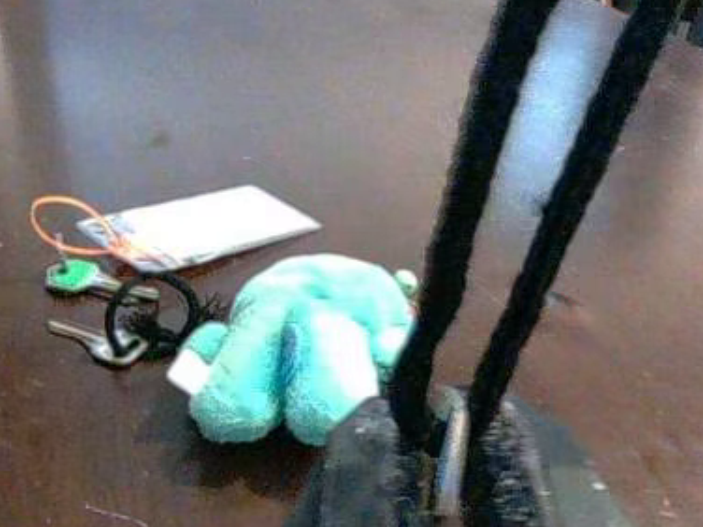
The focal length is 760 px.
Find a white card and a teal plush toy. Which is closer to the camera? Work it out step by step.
White card: pixel (199, 228), depth ≈ 37.4 cm
Teal plush toy: pixel (301, 350), depth ≈ 25.1 cm
Comparison: 25.1 < 37.4
Answer: teal plush toy
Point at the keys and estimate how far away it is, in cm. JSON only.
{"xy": [120, 348], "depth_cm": 29.4}
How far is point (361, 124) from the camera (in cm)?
52.3
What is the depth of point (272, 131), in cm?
49.7
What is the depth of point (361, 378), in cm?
24.7
